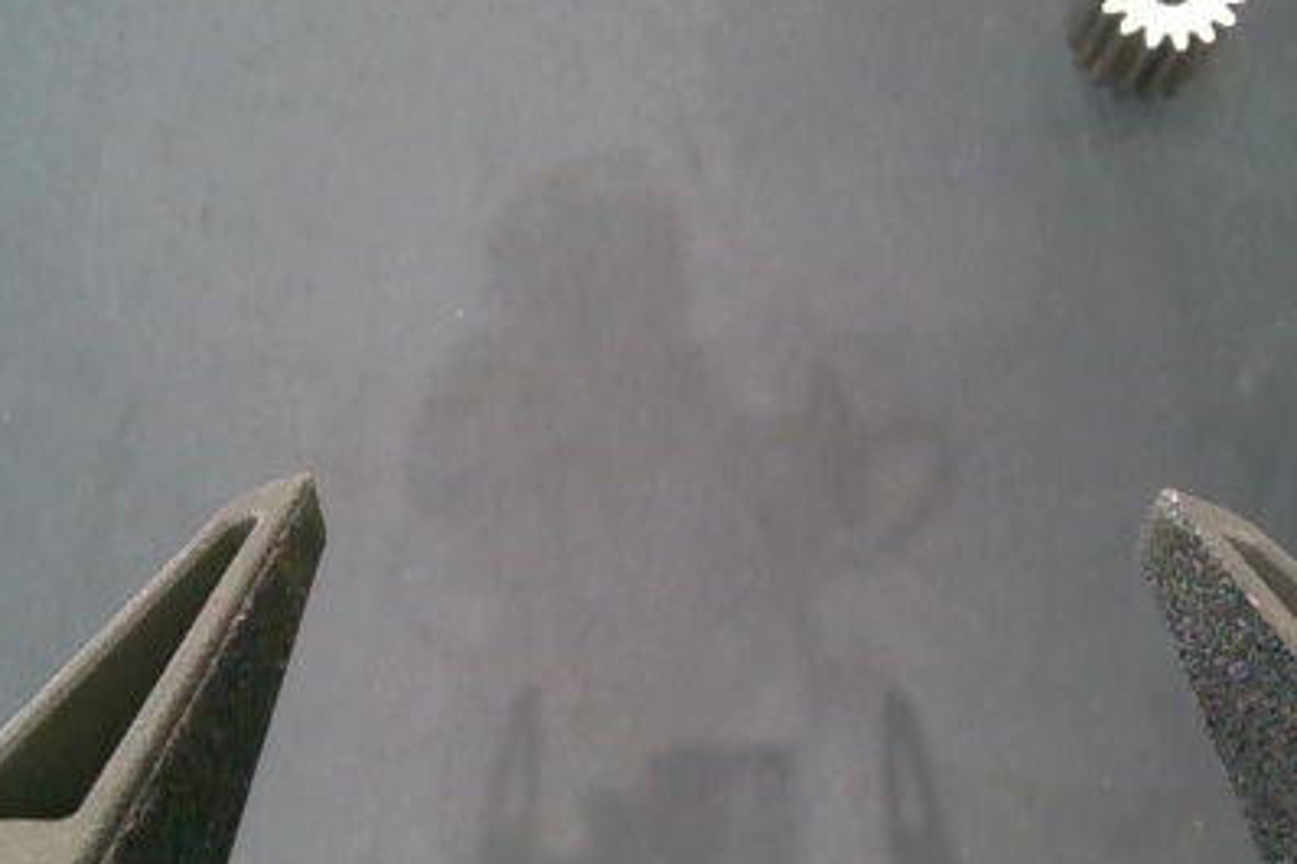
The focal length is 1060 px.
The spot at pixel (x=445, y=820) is 0.000 meters above the table.
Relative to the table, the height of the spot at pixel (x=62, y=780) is 0.229 meters.
